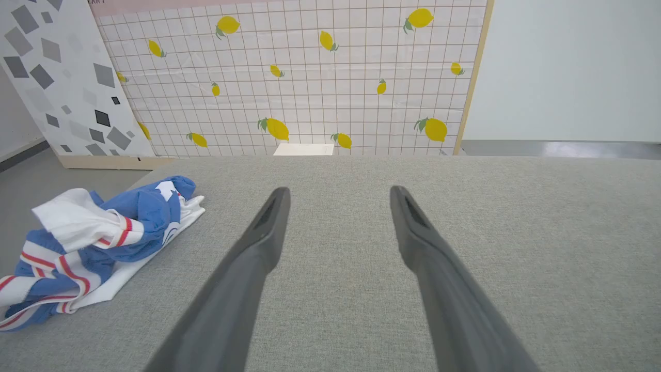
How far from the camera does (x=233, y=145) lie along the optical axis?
1.043 meters

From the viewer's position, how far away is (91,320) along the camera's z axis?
8.55 inches

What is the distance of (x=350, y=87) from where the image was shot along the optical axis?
865 millimetres

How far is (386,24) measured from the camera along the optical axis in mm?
752

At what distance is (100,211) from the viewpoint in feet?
0.787

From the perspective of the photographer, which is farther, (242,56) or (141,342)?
(242,56)

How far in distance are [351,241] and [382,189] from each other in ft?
0.350

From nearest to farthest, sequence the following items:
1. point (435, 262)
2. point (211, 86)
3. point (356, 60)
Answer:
point (435, 262) < point (356, 60) < point (211, 86)

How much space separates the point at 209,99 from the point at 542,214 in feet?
3.317

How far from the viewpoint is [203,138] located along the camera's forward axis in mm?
1037

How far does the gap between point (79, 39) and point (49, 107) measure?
1.329 ft

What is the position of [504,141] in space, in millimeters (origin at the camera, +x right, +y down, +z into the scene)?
(790, -154, 1107)

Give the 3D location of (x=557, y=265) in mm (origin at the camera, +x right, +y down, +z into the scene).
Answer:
(224, 87, 234)

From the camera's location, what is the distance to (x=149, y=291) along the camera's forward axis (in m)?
0.238

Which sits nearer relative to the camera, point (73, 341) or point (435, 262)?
point (435, 262)

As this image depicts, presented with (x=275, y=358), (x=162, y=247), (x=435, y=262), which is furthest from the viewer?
(x=162, y=247)

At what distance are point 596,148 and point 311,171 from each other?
141.2 cm

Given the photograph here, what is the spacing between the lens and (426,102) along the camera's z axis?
86.7cm

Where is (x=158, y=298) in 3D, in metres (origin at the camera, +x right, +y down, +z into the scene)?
(-0.161, 0.116, 0.233)

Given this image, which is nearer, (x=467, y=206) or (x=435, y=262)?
(x=435, y=262)

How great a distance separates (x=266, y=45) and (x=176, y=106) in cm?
44.3

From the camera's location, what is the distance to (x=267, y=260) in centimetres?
8.1

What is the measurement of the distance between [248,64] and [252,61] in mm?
21
